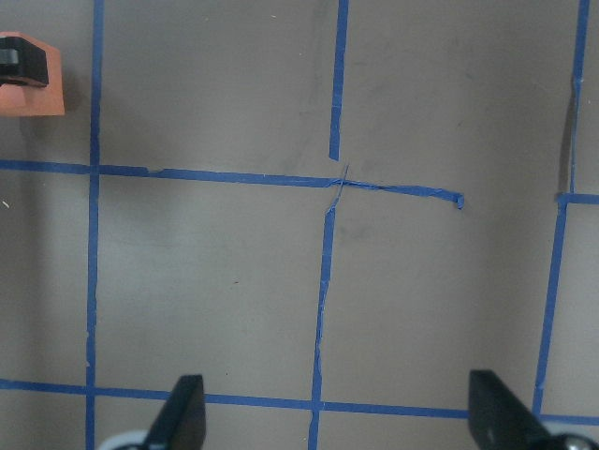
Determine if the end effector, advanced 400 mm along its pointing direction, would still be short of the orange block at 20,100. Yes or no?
no
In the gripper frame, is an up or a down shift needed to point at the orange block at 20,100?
up
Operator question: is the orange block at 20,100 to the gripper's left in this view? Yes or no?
yes
